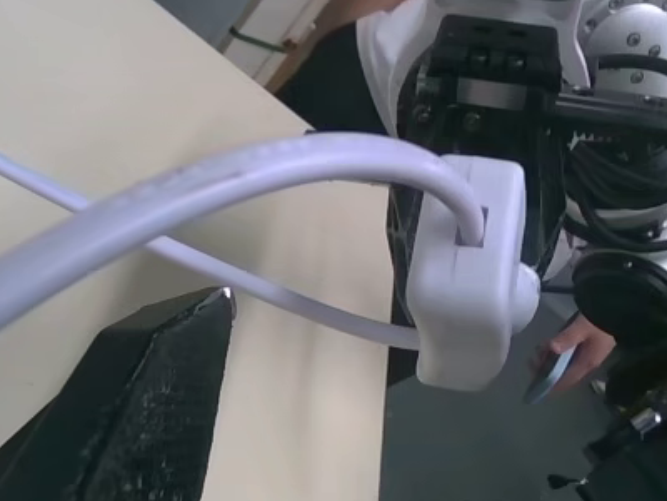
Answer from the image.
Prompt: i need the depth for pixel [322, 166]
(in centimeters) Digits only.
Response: 7.0

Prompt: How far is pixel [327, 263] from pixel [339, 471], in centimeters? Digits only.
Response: 15.2

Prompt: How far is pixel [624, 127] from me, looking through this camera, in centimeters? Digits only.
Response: 17.9

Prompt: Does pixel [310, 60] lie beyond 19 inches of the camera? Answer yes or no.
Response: Yes.

